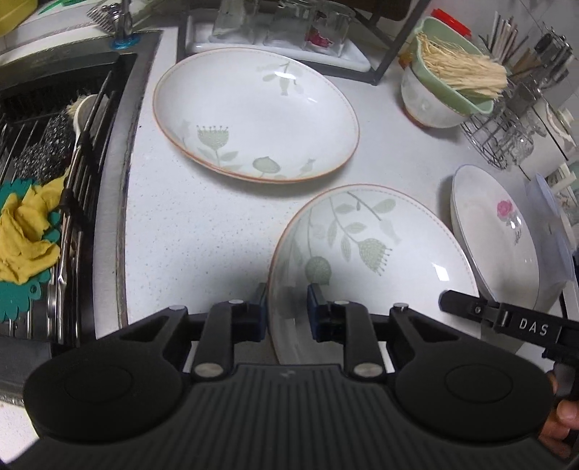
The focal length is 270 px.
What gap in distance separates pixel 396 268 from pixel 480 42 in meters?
0.608

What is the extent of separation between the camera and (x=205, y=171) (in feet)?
0.680

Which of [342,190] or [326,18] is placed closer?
[342,190]

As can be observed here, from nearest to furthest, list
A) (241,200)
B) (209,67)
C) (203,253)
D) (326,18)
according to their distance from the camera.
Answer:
(203,253) → (241,200) → (209,67) → (326,18)

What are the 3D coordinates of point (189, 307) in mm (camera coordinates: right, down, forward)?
(-63, 51, 159)

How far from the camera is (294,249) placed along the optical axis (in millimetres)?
170

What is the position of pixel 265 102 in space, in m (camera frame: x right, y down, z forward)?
(-0.025, -0.130, 0.262)

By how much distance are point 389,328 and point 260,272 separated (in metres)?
0.107

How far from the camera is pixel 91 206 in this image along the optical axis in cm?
22.4

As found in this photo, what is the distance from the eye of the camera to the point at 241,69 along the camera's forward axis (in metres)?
0.252

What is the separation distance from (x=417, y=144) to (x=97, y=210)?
366 millimetres

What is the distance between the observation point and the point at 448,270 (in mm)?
206

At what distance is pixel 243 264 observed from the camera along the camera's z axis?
0.183 meters

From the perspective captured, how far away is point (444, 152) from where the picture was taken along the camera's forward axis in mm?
344

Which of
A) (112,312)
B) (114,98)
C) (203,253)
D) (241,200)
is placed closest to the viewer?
(112,312)

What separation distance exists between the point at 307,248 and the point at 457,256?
13.7cm

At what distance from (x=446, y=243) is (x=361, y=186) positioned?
9.3 centimetres

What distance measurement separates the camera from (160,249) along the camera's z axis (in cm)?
17.0

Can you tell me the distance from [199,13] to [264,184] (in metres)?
0.306

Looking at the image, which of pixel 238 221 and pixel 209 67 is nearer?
pixel 238 221

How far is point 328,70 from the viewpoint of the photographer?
0.328 metres

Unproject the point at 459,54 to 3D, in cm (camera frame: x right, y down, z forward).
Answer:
(23.2, -23.7, 26.0)

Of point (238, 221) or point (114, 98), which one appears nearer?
point (238, 221)
